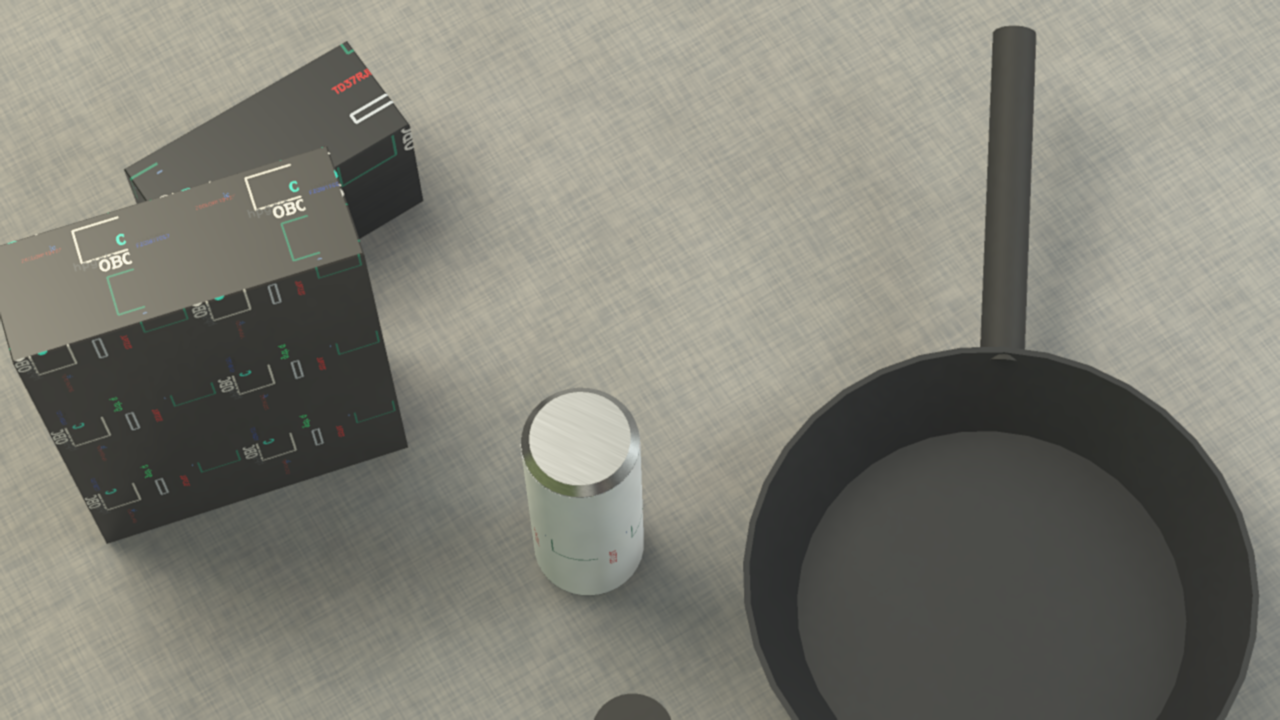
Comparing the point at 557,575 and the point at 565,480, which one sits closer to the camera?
the point at 565,480

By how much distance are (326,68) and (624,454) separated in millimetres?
280

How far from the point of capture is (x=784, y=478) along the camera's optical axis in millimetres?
1323

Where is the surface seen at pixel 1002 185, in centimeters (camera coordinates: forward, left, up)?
(136.5, -17.8, 8.6)

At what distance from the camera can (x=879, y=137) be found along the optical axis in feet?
4.740

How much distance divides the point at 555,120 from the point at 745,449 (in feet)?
0.692

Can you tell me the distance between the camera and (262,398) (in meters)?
1.271

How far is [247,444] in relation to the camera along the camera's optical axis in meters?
1.309

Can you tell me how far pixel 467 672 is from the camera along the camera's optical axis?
1.325 m

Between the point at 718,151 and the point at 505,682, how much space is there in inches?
12.08

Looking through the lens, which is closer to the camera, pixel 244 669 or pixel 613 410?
pixel 613 410

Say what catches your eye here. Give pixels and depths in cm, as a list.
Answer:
- pan (999,522): 134.9 cm
- box (203,344): 120.6 cm

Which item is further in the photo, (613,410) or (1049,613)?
(1049,613)

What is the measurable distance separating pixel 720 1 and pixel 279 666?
1.409ft

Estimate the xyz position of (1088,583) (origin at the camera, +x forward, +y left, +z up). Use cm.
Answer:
(133.5, -21.6, -10.8)

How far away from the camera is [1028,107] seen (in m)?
1.377

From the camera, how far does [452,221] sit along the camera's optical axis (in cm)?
142.7

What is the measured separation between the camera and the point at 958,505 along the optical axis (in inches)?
53.26
